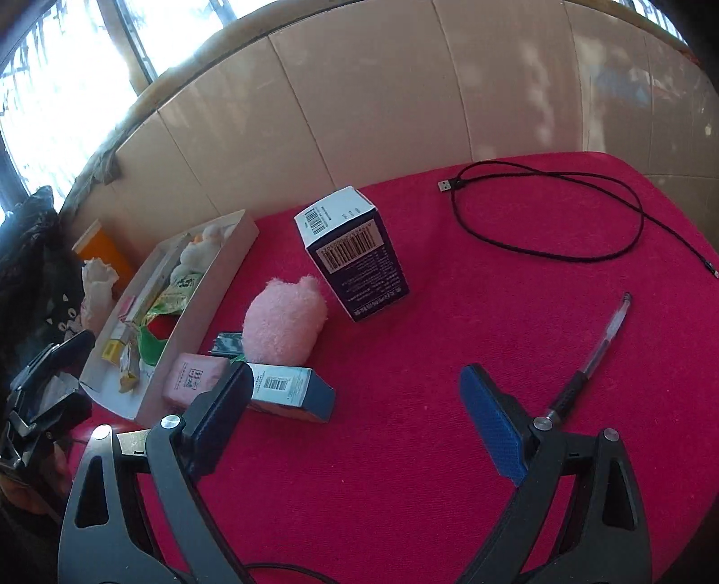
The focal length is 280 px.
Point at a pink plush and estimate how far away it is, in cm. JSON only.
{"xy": [286, 319], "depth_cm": 18.5}
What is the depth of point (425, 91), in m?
0.262
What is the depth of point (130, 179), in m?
0.336
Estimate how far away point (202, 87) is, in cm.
24.9
